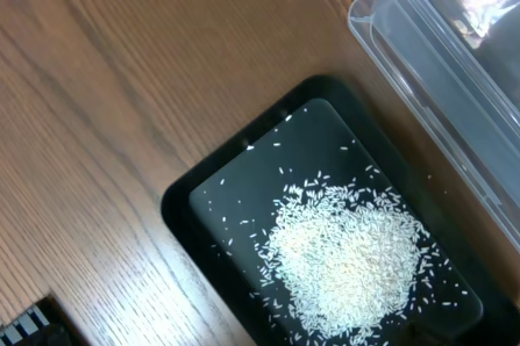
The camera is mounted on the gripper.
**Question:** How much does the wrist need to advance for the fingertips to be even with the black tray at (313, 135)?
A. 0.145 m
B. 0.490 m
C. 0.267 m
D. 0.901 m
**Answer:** C. 0.267 m

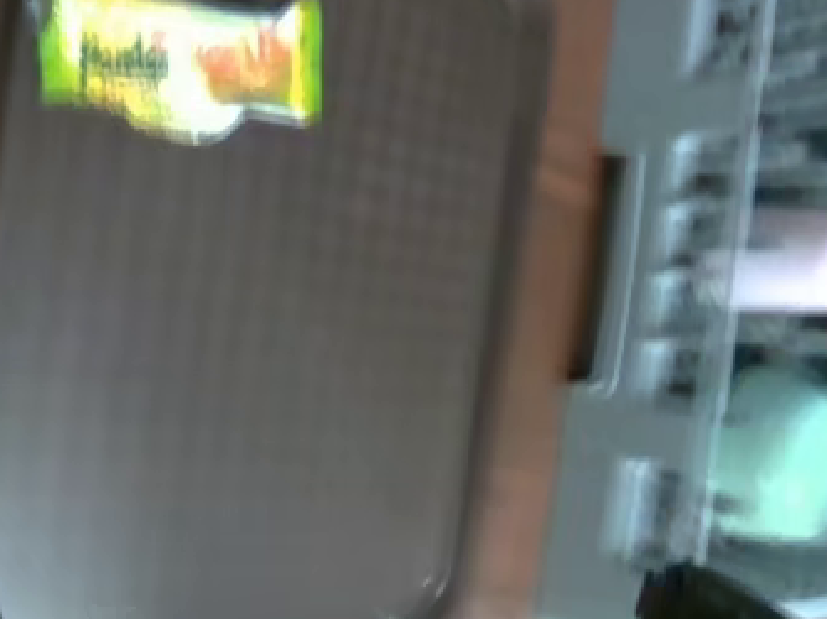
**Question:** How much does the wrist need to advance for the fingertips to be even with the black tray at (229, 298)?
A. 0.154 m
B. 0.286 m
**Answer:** B. 0.286 m

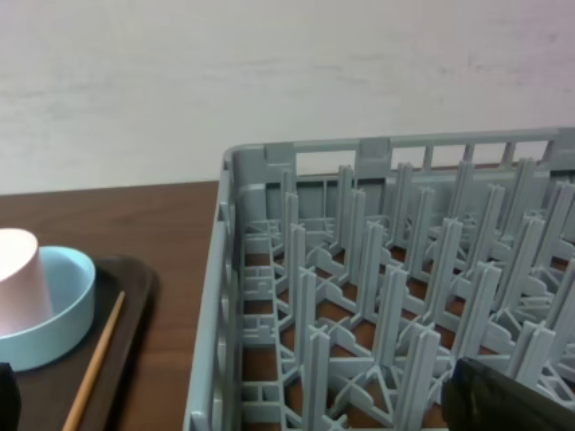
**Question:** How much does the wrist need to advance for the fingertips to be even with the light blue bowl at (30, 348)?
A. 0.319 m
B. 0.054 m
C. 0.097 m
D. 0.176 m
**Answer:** D. 0.176 m

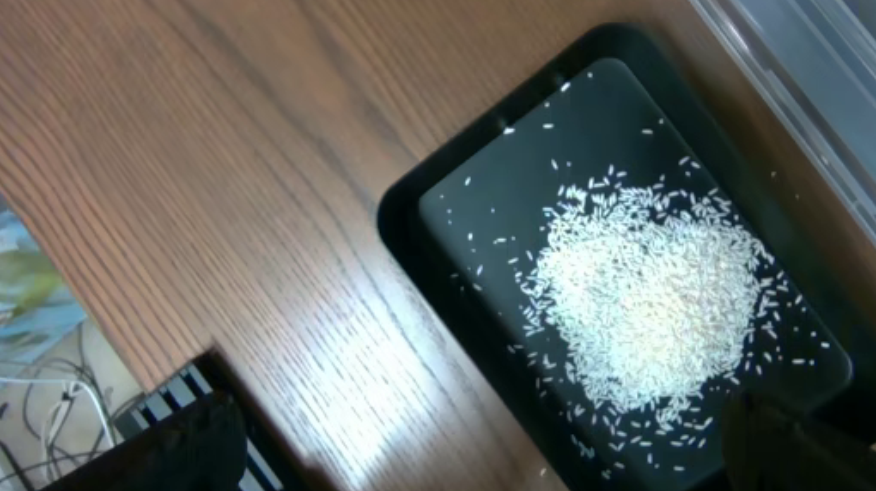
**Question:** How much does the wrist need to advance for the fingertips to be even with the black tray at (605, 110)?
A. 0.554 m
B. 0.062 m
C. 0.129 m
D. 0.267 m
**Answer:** D. 0.267 m

